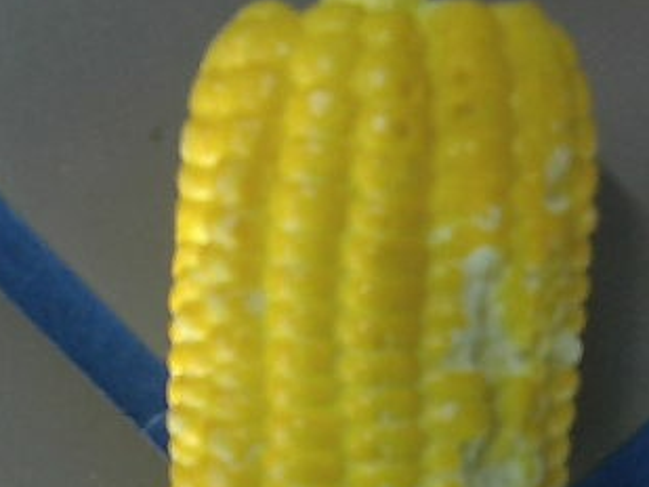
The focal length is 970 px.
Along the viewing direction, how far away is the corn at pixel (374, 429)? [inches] roughly 4.1 inches
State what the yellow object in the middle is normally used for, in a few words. Eating as food.
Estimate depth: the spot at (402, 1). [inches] roughly 4.4 inches
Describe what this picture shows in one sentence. A blurry close-up shows a yellow ear of corn with some whitish patches against a grey surface, with blue strips visible at the left and lower right.
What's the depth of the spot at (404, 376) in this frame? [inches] roughly 4.1 inches
